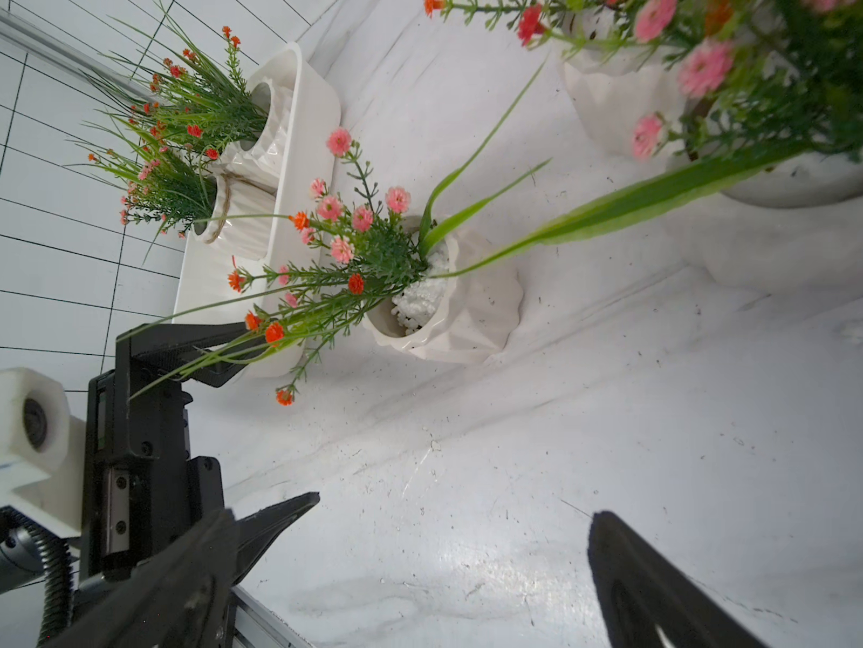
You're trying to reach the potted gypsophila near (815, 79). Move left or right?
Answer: Right.
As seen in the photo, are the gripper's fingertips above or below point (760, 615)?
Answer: Above.
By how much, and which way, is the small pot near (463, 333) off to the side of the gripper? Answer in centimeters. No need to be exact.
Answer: Right 3 cm.
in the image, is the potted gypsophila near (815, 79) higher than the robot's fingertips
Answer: Yes.
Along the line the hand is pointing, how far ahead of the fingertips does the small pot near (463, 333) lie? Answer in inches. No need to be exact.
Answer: 5 in.
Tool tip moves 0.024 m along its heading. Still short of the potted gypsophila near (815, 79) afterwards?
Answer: Yes.
